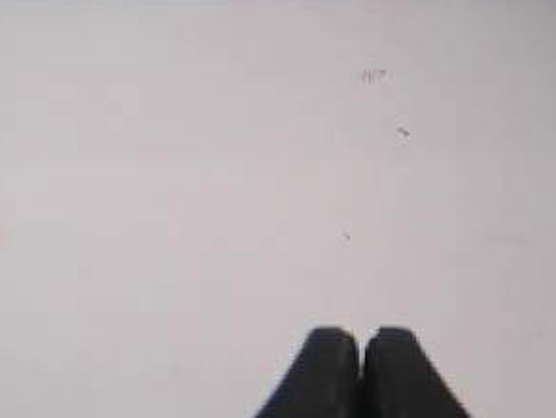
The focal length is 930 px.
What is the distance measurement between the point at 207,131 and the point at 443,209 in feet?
0.472

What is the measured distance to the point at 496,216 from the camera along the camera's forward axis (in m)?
0.445

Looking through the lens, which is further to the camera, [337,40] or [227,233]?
[337,40]

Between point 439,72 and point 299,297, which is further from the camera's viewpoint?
point 439,72

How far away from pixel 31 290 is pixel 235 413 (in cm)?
11.7

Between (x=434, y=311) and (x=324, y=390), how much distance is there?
0.304 m

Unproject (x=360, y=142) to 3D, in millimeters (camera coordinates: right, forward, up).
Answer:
(45, 502, 36)

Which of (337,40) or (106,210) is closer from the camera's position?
(106,210)

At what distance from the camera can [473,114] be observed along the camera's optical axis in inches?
20.61

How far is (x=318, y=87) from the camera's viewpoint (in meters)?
0.553

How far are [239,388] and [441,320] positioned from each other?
9.0 centimetres

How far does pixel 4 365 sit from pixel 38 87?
0.229 metres

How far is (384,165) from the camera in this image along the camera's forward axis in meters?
0.484

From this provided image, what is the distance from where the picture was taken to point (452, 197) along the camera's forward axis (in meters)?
0.459

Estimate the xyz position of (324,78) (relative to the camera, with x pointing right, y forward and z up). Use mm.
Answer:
(28, 562, 79)

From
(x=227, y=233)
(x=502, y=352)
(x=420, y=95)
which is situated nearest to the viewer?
(x=502, y=352)

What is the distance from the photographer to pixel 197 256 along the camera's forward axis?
429mm

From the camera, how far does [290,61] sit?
0.581 meters

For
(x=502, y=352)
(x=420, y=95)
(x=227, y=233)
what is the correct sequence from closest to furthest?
(x=502, y=352) < (x=227, y=233) < (x=420, y=95)

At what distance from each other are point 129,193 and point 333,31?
21.3 cm

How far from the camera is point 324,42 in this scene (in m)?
0.601

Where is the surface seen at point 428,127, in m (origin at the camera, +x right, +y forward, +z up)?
(0.084, 0.514, 0.045)

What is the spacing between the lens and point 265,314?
1.299 ft
